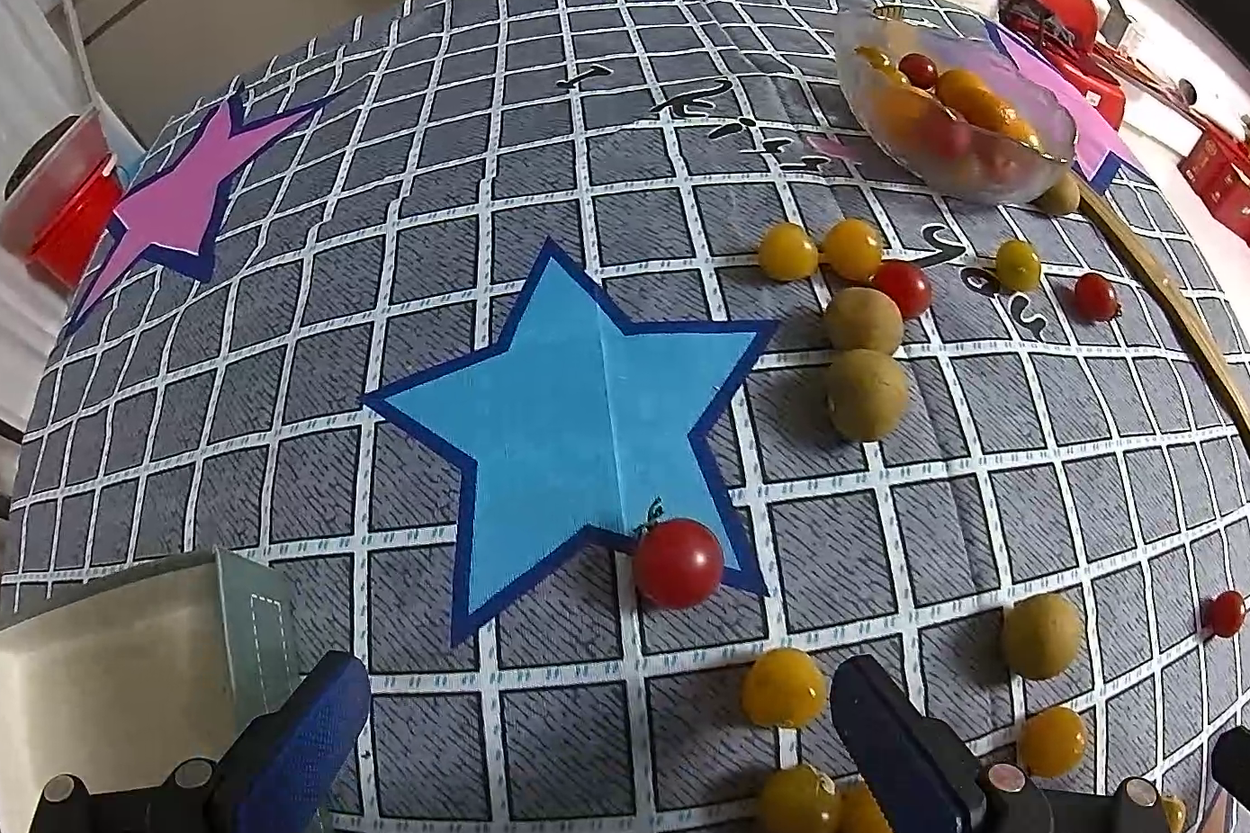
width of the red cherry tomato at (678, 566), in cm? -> Around 2.2 cm.
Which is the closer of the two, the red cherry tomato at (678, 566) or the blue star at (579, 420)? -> The red cherry tomato.
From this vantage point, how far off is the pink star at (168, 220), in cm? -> Around 23.5 cm.
